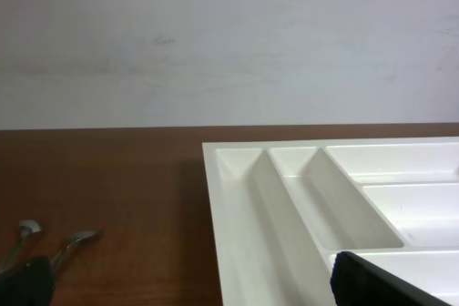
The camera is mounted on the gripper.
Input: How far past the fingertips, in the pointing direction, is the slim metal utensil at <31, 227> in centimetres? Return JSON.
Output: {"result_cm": 21.3}
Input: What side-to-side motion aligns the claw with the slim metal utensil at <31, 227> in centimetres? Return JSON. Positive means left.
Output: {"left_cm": 19.6}
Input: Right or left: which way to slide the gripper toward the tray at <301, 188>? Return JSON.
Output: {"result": "right"}
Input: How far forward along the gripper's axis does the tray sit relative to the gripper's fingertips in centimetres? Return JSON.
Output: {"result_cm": 30.2}
